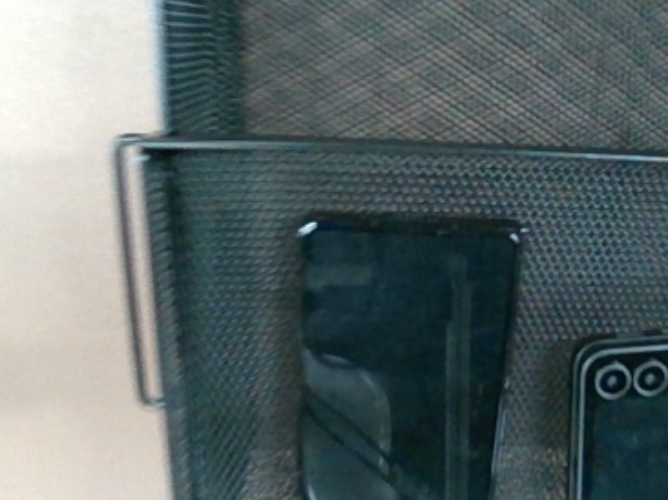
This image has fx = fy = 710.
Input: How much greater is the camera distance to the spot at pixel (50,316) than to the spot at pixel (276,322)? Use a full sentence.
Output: The spot at pixel (50,316) sits deeper in the scene than the spot at pixel (276,322), by 126 mm.
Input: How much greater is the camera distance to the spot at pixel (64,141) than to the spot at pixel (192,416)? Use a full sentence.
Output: The spot at pixel (64,141) sits deeper in the scene than the spot at pixel (192,416), by 104 mm.
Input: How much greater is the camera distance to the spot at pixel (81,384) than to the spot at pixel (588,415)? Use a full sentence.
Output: The spot at pixel (81,384) sits deeper in the scene than the spot at pixel (588,415), by 148 mm.
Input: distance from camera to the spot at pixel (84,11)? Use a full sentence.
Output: In this image, the depth of the spot at pixel (84,11) is roughly 333 mm.
